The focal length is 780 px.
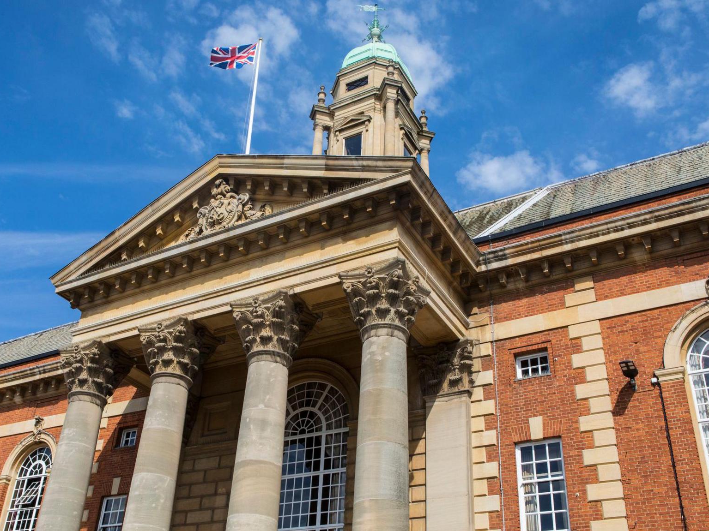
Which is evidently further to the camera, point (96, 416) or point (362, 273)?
point (96, 416)

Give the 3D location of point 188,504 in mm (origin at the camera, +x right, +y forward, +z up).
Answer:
(-4606, 21341, -6629)

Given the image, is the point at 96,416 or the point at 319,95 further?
the point at 319,95

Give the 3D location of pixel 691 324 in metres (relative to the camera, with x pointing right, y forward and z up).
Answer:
(7.24, 17.19, -1.26)

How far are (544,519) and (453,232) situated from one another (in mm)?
6704

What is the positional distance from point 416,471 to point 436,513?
3.95 feet

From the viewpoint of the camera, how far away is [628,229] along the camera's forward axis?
60.2 ft

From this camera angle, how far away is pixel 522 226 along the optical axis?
2087 centimetres

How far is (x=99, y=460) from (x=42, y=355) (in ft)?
18.9

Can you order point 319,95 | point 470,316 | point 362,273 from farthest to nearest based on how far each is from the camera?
point 319,95
point 470,316
point 362,273

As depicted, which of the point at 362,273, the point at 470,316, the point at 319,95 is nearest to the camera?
the point at 362,273

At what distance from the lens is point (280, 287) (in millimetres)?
18213

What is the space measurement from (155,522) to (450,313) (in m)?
8.34

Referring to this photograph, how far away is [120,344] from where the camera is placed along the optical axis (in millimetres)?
20791

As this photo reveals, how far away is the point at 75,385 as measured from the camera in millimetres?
20433

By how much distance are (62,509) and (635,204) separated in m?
16.1

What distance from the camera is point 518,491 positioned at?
17254mm

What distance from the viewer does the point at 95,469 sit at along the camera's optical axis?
24.3 meters

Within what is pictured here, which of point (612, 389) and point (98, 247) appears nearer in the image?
point (612, 389)

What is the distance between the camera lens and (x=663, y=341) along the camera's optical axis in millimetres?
17317

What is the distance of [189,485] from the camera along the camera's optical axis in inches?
853

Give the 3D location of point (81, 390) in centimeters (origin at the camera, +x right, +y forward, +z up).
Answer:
(-725, 2030, -331)

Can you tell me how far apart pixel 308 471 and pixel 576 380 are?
721 centimetres
